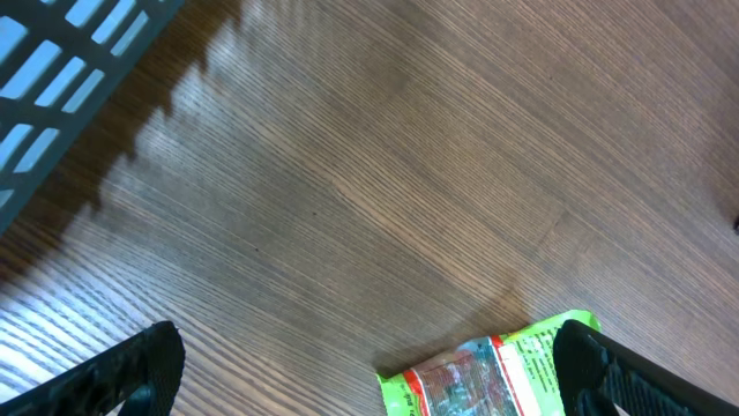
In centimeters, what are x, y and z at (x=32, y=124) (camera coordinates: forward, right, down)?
(16.9, -15.4, -3.9)

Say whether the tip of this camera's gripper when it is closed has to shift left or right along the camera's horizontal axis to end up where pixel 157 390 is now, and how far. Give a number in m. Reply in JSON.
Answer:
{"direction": "left", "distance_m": 0.048}

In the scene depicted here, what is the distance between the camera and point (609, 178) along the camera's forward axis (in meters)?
0.307

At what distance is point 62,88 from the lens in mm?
170

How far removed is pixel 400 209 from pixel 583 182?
156 millimetres

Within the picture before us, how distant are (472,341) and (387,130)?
17.3 cm

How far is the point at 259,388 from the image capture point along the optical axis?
26.0 cm

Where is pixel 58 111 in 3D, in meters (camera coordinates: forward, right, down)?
(0.180, -0.152, -0.047)

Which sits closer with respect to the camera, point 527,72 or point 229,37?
point 229,37

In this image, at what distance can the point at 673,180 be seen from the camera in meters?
0.320

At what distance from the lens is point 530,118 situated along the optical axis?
29.0 centimetres

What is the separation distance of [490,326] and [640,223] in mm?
159

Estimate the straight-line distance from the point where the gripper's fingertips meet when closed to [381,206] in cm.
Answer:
17.9

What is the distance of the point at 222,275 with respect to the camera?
0.826ft

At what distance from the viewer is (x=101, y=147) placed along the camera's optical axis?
0.234 m

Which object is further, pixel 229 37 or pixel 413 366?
pixel 413 366

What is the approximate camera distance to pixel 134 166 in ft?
0.780

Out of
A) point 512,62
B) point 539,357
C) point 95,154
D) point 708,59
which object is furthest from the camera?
point 708,59

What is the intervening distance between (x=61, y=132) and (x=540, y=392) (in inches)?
13.29

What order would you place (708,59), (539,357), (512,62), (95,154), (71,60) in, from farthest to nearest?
(708,59), (512,62), (539,357), (95,154), (71,60)

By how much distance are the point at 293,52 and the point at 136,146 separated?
11.9 centimetres

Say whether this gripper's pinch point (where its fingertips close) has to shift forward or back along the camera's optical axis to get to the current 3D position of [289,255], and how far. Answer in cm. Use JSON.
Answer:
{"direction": "forward", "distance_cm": 16.4}

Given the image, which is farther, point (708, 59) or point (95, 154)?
point (708, 59)

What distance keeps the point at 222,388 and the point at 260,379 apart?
26mm

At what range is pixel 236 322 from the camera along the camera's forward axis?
25.5 cm

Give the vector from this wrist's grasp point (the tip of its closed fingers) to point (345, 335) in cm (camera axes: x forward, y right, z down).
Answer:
(17.5, -1.7, 5.8)

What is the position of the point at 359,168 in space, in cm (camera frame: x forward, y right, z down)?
(26.6, -0.8, -2.9)
